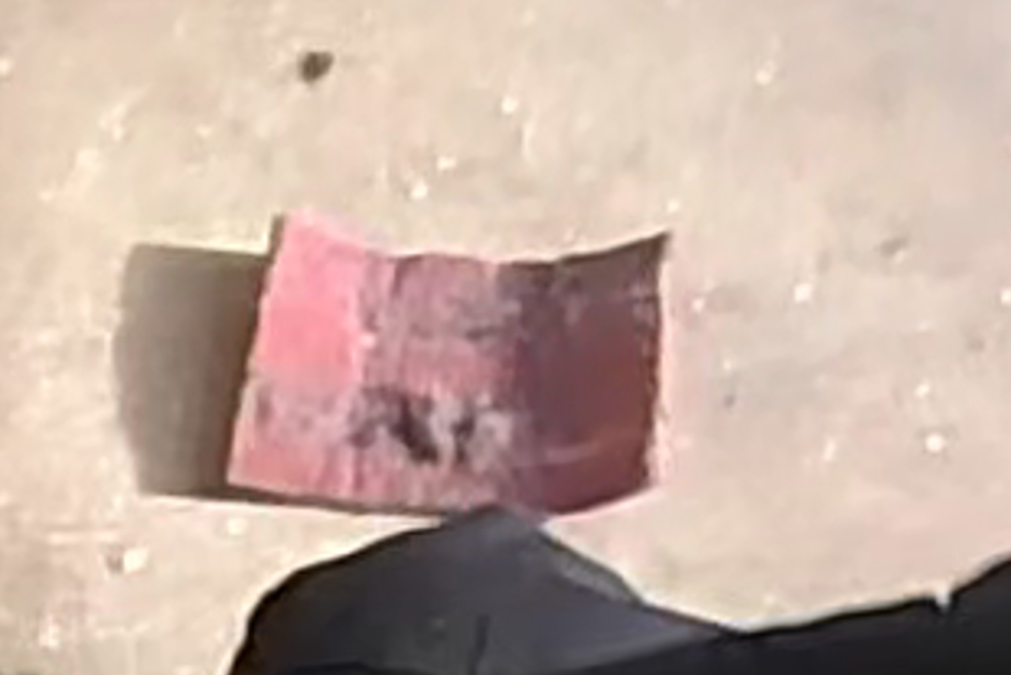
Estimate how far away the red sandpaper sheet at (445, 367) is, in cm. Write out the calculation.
Opposite edges: (240, 375), (664, 373)
Physical size: about 20.8 cm
Apparent size = sqrt((664 - 240)^2 + (375 - 373)^2) = 424 px
Focal length: about 2350 px
Depth = focal length * physical size / apparent size = 2350 * 20.8 / 424 = 115.3 cm
